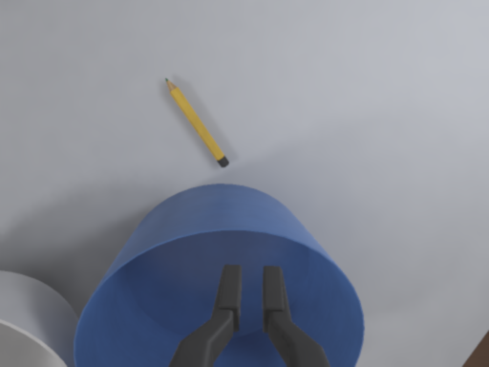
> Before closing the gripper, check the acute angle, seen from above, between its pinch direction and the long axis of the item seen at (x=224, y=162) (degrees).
57°
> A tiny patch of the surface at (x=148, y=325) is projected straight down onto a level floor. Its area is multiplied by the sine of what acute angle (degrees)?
6°
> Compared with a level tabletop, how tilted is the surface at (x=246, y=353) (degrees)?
84°
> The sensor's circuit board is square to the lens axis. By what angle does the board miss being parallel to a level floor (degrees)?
22°
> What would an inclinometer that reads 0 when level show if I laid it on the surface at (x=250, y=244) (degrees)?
0°
